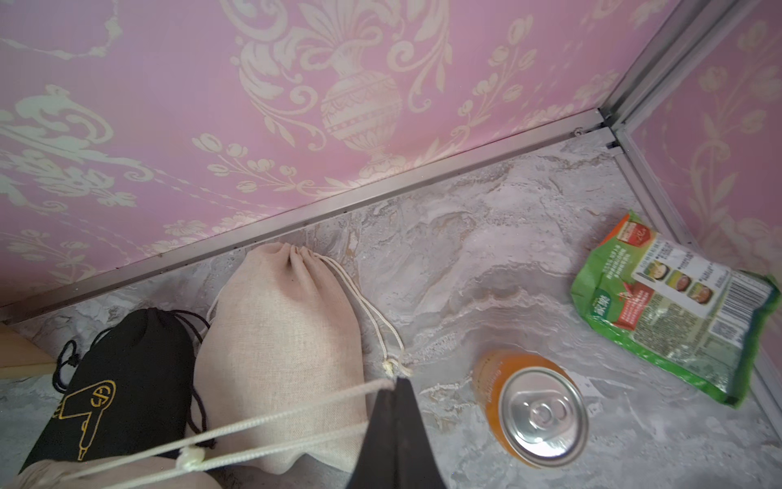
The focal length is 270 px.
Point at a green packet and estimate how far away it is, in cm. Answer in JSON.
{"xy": [677, 305], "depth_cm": 25.8}
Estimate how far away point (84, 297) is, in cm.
39.8
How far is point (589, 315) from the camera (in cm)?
28.0
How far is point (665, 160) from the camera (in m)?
0.342
